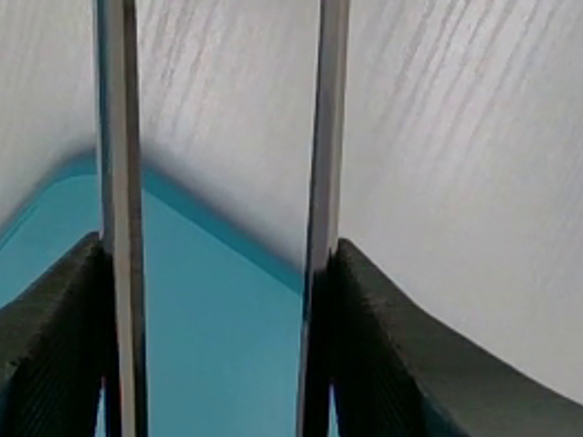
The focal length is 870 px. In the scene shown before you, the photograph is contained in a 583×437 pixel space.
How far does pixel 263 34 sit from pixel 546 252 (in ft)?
0.350

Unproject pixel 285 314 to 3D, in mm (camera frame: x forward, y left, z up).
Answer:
(274, 2, -29)

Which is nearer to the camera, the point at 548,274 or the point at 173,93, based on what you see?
the point at 173,93

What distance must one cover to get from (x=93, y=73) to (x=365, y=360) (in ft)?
0.505

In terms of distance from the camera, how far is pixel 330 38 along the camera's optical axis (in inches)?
8.71

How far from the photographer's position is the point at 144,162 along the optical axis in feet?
0.806

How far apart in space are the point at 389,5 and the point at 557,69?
48 millimetres

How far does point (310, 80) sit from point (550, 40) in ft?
0.205

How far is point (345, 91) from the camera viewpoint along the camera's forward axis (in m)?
0.230

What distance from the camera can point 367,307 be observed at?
0.362 ft

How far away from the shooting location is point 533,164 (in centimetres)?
24.3

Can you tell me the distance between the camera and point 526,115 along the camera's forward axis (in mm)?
235

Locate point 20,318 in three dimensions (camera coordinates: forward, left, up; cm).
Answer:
(10.2, 3.2, -1.2)

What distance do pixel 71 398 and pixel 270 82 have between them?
144mm

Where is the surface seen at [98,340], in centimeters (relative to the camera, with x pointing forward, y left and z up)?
(12.1, 2.7, -1.7)

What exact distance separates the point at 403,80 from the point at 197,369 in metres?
0.121

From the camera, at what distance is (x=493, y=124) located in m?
0.237

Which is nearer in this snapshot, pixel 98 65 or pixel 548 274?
pixel 98 65

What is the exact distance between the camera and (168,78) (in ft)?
0.758

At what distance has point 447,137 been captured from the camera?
24.0cm

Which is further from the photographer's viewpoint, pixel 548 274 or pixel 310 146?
pixel 548 274
